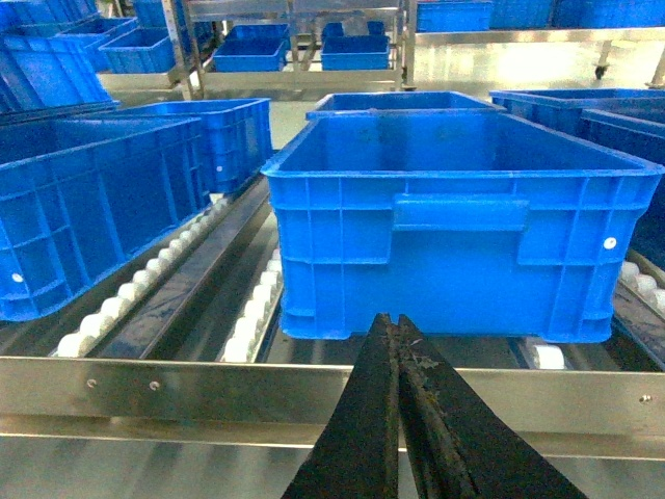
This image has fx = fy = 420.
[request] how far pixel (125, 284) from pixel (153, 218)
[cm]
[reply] Looks like 10.9 centimetres.
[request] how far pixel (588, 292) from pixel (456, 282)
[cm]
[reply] Looks like 11.6 centimetres.
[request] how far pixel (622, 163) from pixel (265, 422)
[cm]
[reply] Looks like 38.6 centimetres.
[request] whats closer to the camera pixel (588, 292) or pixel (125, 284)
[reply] Pixel (588, 292) is closer to the camera.
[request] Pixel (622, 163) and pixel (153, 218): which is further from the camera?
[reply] Pixel (153, 218), it's more distant.
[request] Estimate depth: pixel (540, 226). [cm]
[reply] Around 34.2 centimetres.
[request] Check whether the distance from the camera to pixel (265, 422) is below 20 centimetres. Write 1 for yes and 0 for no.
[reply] 0
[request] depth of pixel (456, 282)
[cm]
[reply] Somewhere near 37.0 centimetres.
